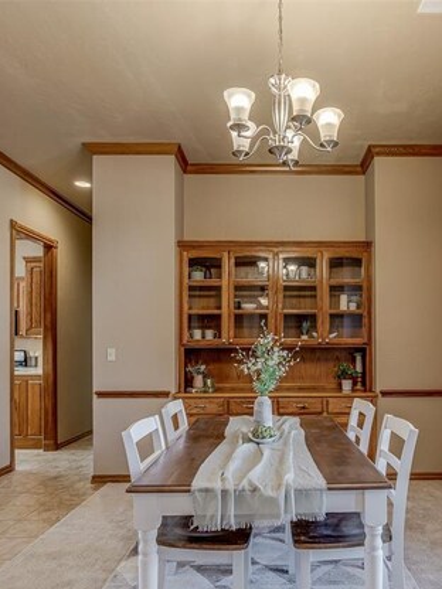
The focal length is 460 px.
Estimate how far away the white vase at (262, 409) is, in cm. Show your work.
Opposite edges: (263, 396), (263, 426)
Physical size: about 15.6 cm
Size in the image = 426 - 396 = 30 px
Depth = focal length * physical size / size in the image = 460 * 15.6 / 30 = 239.2 cm
